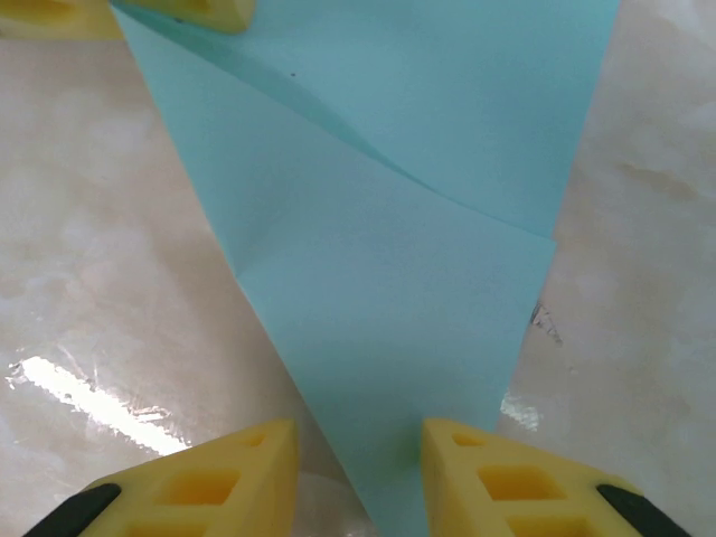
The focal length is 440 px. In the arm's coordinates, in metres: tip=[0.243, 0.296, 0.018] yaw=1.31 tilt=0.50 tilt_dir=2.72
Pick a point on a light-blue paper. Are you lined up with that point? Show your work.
Light-blue paper: pixel (376, 148)
Going straight down, the gripper lands at: (357, 424)
Error right in the picture ≈ 0.004 m
Error up in the picture ≈ 0.065 m
Picture right, in the arm's axes = (cos(yaw), sin(yaw)) = (cos(1.31), sin(1.31)) = (0.258, 0.966)
Picture up, in the arm's axes = (-sin(yaw), cos(yaw)) = (-0.966, 0.258)
Move = error right × picture right + error up × picture up = 0.004 × (0.258, 0.966) + 0.065 × (-0.966, 0.258) = (-0.062, 0.021) m
Goal = tip + move = (0.243, 0.296) + (-0.062, 0.021) = (0.181, 0.317) m
Distance to move = √((-0.062)² + 0.021²) = 0.065 m
Lined up (within 0.02 m)? 0.065 ≥ 0.02, so no
